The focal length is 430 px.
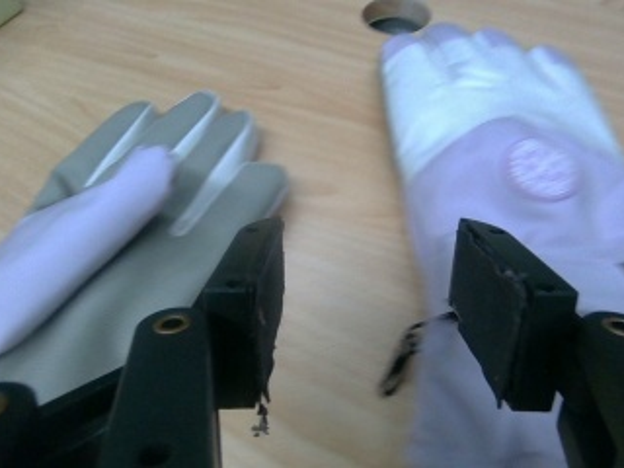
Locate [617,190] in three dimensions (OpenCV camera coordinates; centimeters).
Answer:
(12.8, -1.8, 17.2)

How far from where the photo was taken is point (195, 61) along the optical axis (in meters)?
0.295

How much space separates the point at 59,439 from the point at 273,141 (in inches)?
8.04

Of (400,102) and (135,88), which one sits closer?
(400,102)

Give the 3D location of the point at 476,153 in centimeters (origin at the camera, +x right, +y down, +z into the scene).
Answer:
(6.9, -3.4, 17.4)

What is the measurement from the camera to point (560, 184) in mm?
162

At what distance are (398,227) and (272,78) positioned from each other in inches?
5.46

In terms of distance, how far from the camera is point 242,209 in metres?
0.197

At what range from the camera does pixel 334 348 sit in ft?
0.591

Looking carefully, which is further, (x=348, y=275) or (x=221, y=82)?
(x=221, y=82)

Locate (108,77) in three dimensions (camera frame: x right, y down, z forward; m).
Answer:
(-0.139, -0.107, 0.293)

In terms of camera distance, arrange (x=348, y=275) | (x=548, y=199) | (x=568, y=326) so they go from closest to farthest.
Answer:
(x=568, y=326), (x=548, y=199), (x=348, y=275)

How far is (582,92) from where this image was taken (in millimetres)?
207

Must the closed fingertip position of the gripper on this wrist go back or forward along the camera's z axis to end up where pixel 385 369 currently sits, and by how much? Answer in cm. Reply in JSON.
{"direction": "forward", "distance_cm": 6.2}

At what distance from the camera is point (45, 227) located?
6.58 inches

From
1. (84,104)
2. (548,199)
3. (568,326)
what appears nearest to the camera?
(568,326)

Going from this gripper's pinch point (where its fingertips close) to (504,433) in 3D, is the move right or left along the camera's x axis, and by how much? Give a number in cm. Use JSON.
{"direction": "right", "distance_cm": 3.9}

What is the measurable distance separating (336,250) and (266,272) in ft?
0.406

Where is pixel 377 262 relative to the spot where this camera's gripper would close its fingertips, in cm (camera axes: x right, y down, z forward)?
(1.8, 0.7, 8.8)

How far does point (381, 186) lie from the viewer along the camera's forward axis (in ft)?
0.734

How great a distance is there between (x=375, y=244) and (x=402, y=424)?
81 mm

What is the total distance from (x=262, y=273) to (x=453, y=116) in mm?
148

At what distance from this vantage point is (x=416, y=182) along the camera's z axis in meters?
0.186

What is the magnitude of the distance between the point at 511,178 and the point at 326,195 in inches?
3.62

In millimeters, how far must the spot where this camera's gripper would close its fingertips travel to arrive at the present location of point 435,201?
74

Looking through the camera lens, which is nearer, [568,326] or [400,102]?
[568,326]

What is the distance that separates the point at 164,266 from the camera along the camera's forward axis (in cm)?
18.0
